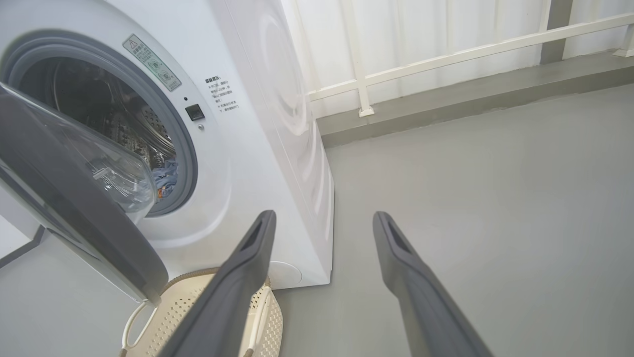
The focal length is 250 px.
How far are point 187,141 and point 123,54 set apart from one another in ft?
0.46

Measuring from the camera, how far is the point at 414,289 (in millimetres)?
68

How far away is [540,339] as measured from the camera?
15.34 inches

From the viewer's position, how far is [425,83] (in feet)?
4.28

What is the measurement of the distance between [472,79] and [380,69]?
48.5 cm

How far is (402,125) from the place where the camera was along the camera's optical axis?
3.845 feet

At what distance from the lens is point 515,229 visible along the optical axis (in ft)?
1.92

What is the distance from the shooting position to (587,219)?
1.794 ft

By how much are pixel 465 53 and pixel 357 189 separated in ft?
2.79

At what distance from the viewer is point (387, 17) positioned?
44.31 inches

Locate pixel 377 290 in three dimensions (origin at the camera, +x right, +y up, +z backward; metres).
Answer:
(0.138, -0.258, -0.550)

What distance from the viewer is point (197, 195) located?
0.47 meters

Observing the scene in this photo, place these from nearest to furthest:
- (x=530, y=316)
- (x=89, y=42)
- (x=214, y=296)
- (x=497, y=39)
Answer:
1. (x=214, y=296)
2. (x=89, y=42)
3. (x=530, y=316)
4. (x=497, y=39)

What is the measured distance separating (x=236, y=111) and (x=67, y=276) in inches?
47.97

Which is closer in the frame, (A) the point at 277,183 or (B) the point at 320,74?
(A) the point at 277,183

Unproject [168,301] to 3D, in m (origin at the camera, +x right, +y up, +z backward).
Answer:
(-0.350, -0.287, -0.548)

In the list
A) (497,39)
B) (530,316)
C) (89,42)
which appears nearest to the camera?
(89,42)

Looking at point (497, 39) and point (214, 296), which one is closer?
point (214, 296)

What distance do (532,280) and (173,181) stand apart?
76.6 cm

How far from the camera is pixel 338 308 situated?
0.54 metres

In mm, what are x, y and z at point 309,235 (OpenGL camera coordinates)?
(-18, -115, -489)

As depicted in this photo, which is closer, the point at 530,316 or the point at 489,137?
the point at 530,316

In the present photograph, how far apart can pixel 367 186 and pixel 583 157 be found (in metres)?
0.65
